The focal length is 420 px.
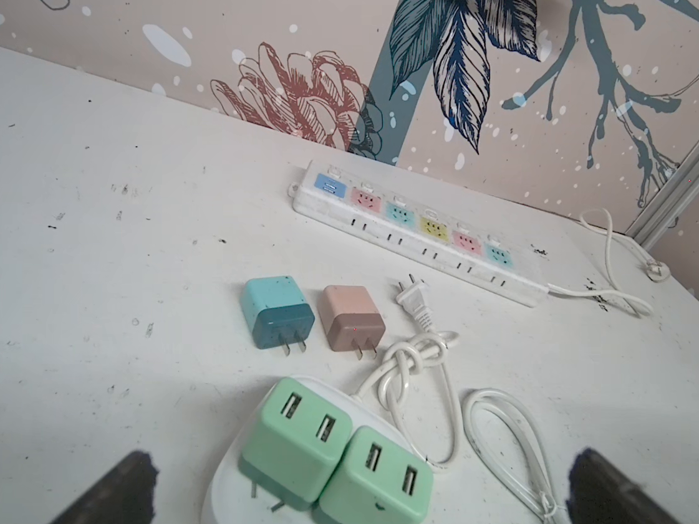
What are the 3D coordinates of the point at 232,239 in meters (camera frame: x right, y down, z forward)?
(-0.105, -0.020, 0.382)

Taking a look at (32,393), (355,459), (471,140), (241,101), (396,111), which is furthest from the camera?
(471,140)

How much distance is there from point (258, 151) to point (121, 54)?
0.726 ft

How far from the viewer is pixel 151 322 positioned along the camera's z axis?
0.29 m

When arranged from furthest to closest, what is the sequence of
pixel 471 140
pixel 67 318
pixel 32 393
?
pixel 471 140 → pixel 67 318 → pixel 32 393

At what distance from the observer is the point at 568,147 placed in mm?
740

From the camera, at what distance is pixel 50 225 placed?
319mm

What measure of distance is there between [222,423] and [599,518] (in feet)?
0.71

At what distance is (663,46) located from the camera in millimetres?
652

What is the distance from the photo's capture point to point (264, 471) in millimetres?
201

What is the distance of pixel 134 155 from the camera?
420mm

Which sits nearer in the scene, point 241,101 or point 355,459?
point 355,459

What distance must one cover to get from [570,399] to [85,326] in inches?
15.70

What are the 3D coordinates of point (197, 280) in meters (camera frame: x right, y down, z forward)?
(-0.118, 0.012, 0.333)

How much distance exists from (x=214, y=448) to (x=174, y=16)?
19.85 inches

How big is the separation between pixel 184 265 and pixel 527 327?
0.35 meters

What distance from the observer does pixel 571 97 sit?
68.4cm

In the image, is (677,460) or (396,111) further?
(396,111)

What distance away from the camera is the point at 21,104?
414mm

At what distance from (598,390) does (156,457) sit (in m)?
0.40

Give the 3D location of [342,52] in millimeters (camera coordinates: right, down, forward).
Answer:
(-10, -283, 587)

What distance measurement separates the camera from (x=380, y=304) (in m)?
0.40

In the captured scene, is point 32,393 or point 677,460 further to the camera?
point 677,460
